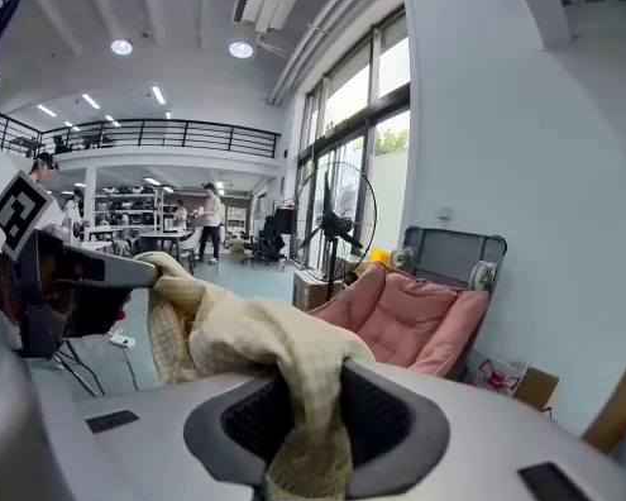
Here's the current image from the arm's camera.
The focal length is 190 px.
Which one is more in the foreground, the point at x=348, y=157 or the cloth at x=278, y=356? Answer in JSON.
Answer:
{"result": "cloth at x=278, y=356"}
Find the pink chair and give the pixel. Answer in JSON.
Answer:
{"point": [416, 310]}
